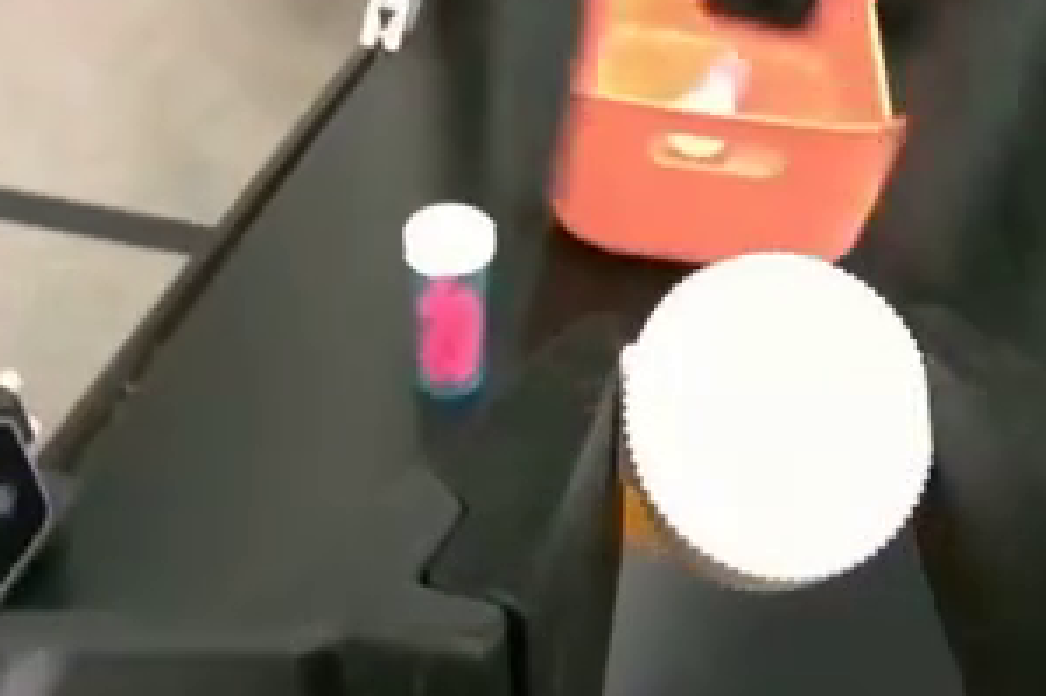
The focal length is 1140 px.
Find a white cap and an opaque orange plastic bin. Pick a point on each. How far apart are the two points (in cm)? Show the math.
White cap: pixel (771, 365), depth ≈ 8.5 cm
Opaque orange plastic bin: pixel (694, 183), depth ≈ 40.0 cm
Gap in the image plane ≈ 1.4 cm
Depth gap = 40.0 - 8.5 = 31.5 cm
Total distance = sqrt(gap in the image plane^2 + depth gap^2) = sqrt(1.4^2 + 31.5^2) = 31.5 cm
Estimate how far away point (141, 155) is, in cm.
185.9
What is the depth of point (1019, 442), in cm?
7.6
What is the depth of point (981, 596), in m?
0.08
